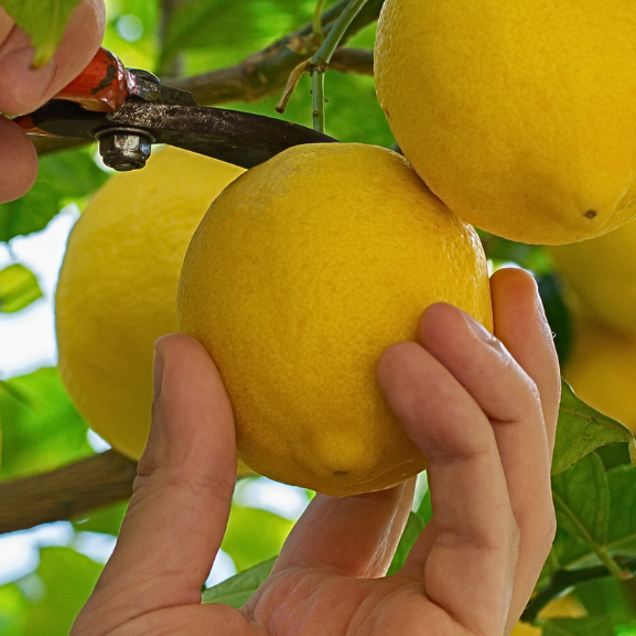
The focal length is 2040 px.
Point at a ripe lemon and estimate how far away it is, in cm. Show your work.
Location: (324, 306)
Edge pixels: (301, 483), (345, 143)
Apparent size = √((345 − 301)² + (483 − 143)²) = 343 px
Actual size ≈ 7.4 cm
Distance from the camera = focal length × actual size / apparent size = 2040 × 7.4 / 343 = 44.0 cm
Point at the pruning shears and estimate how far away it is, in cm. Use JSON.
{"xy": [67, 117], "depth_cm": 50.2}
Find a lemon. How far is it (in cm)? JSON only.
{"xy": [537, 66], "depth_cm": 41.8}
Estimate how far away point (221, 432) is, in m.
0.458
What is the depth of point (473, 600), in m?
0.459
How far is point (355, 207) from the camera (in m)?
0.444
